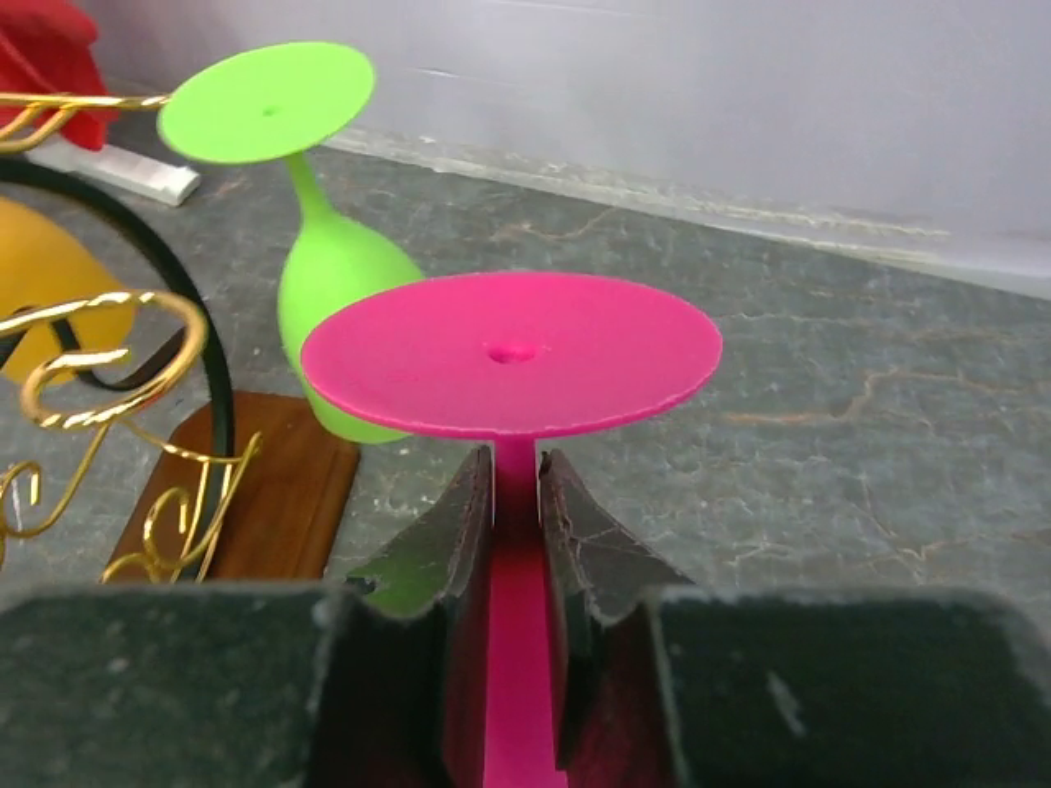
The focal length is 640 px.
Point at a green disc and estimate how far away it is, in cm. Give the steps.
Location: (268, 102)
Endpoints: (159, 130), (374, 76)
Apparent size = √((374 − 159)² + (130 − 76)²) = 222 px
True size ≈ 7.4 cm
Depth = focal length × true size ÷ apparent size = 640 × 7.4 ÷ 222 = 21.3 cm
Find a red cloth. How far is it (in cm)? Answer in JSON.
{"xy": [50, 36], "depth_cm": 47.0}
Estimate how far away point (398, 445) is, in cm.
43.5
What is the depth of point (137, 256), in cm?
55.4
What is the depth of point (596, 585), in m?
0.07
